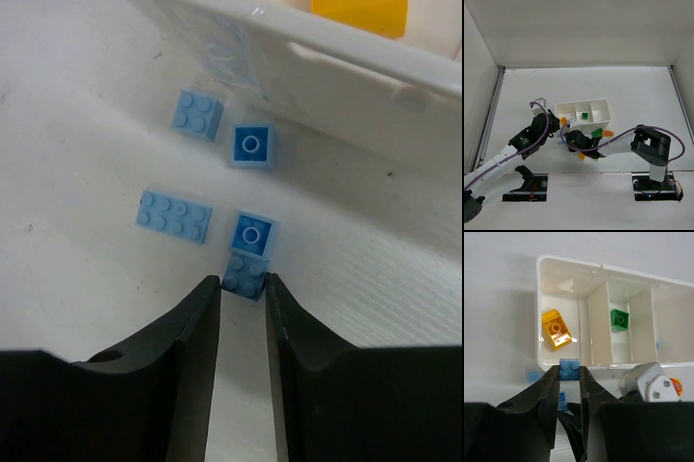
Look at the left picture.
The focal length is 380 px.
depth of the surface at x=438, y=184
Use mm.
About 134 millimeters.
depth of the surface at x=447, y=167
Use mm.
About 112 millimeters.
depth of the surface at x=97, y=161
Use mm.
About 175 millimeters.
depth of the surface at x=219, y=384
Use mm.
About 159 millimeters.
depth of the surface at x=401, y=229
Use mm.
About 138 millimeters.
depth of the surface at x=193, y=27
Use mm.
About 81 millimeters.
